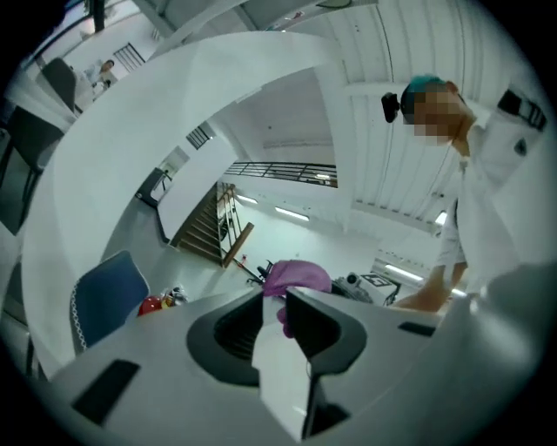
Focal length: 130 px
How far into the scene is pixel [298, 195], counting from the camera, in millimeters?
Depth: 3050 millimeters.
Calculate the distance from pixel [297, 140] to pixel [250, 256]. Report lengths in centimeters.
Looks like 446.7 centimeters.
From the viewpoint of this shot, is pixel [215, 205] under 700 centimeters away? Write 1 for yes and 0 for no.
1
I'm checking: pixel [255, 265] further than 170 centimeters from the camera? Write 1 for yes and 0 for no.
1
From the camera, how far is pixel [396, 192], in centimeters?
About 157.9 centimeters from the camera.
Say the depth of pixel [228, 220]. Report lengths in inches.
The depth is 146.6 inches.
